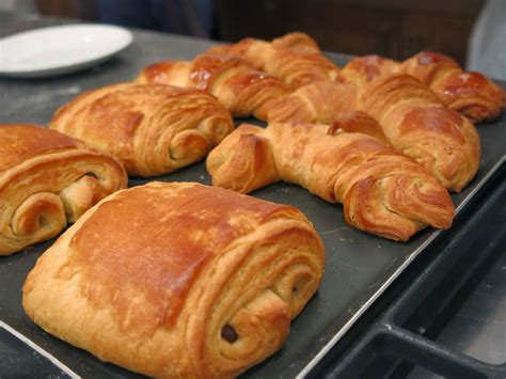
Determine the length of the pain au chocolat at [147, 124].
Estimated 11.3 cm.

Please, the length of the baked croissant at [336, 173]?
13.7 cm end to end.

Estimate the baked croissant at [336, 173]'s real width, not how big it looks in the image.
About 5.3 cm.

